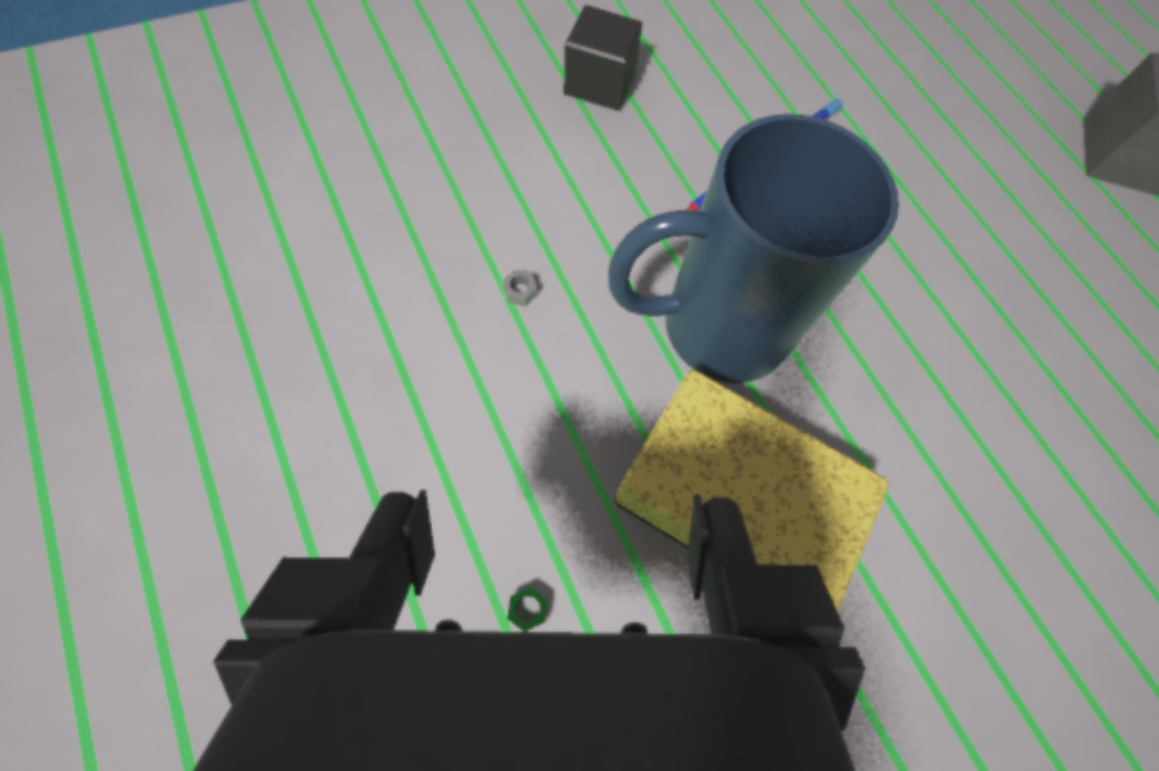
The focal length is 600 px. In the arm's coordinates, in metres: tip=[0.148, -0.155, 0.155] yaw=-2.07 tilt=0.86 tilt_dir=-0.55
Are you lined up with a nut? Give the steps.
Nut: pixel (514, 604)
Spot straight below the gripper: (557, 568)
Gap right in the image ≈ -0.017 m
Gap up in the image ≈ -0.016 m
Image right, in the arm's axes = (cos(yaw), sin(yaw)) = (cos(-2.07), sin(-2.07)) = (-0.479, -0.878)
Image up, in the arm's axes = (-sin(yaw), cos(yaw)) = (0.878, -0.479)
Move = gap right × image right + gap up × image up = -0.017 × (-0.479, -0.878) + (-0.016) × (0.878, -0.479) = (-0.006, 0.023) m
New position = tip + move = (0.148, -0.155) + (-0.006, 0.023) = (0.142, -0.132) m
Distance to move = √((-0.006)² + 0.023²) = 0.024 m
Lined up (within 0.02 m)? 0.024 ≥ 0.02, so no
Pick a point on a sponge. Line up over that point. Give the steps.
Sponge: pixel (762, 474)
Spot straight below the gripper: (557, 568)
Gap right in the image ≈ 0.085 m
Gap up in the image ≈ 0.037 m
Image right, in the arm's axes = (cos(yaw), sin(yaw)) = (cos(-2.07), sin(-2.07)) = (-0.479, -0.878)
Image up, in the arm's axes = (-sin(yaw), cos(yaw)) = (0.878, -0.479)
Move = gap right × image right + gap up × image up = 0.085 × (-0.479, -0.878) + 0.037 × (0.878, -0.479) = (-0.008, -0.092) m
New position = tip + move = (0.148, -0.155) + (-0.008, -0.092) = (0.140, -0.247) m
Distance to move = √((-0.008)² + (-0.092)²) = 0.092 m
Lined up to begin with (within 0.02 m)? 0.092 ≥ 0.02, so no
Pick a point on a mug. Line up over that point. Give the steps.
Mug: pixel (749, 277)
Spot straight below the gripper: (557, 568)
Gap right in the image ≈ 0.068 m
Gap up in the image ≈ 0.101 m
Image right, in the arm's axes = (cos(yaw), sin(yaw)) = (cos(-2.07), sin(-2.07)) = (-0.479, -0.878)
Image up, in the arm's axes = (-sin(yaw), cos(yaw)) = (0.878, -0.479)
Move = gap right × image right + gap up × image up = 0.068 × (-0.479, -0.878) + 0.101 × (0.878, -0.479) = (0.056, -0.108) m
New position = tip + move = (0.148, -0.155) + (0.056, -0.108) = (0.204, -0.263) m
Distance to move = √(0.056² + (-0.108)²) = 0.122 m
Lined up to begin with (within 0.02 m)? 0.122 ≥ 0.02, so no
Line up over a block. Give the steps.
Block: pixel (602, 58)
Spot straight below the gripper: (557, 568)
Gap right in the image ≈ 0.011 m
Gap up in the image ≈ 0.281 m
Image right, in the arm's axes = (cos(yaw), sin(yaw)) = (cos(-2.07), sin(-2.07)) = (-0.479, -0.878)
Image up, in the arm's axes = (-sin(yaw), cos(yaw)) = (0.878, -0.479)
Move = gap right × image right + gap up × image up = 0.011 × (-0.479, -0.878) + 0.281 × (0.878, -0.479) = (0.241, -0.144) m
New position = tip + move = (0.148, -0.155) + (0.241, -0.144) = (0.389, -0.299) m
Distance to move = √(0.241² + (-0.144)²) = 0.281 m
Lined up to begin with (within 0.02 m)? 0.281 ≥ 0.02, so no
